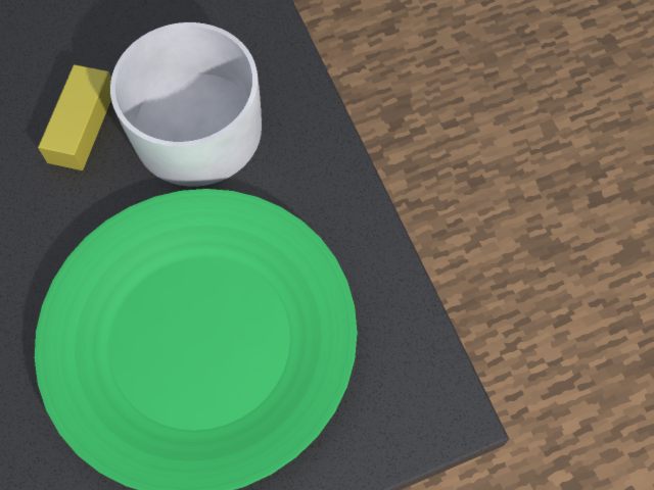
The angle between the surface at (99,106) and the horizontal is 89 deg.
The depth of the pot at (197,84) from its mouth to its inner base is 6.6 centimeters.
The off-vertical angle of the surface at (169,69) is 3 deg.
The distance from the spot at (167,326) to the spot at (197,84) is 23.0 centimeters.
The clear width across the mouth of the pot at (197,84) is 11.3 centimeters.
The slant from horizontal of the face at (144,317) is 0 deg.
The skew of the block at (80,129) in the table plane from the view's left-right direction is 76 deg.
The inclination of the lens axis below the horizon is 66 deg.
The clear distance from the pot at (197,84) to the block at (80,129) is 2.6 centimeters.
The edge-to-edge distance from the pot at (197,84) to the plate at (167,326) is 1.5 centimeters.
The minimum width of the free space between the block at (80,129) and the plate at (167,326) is 6.8 centimeters.
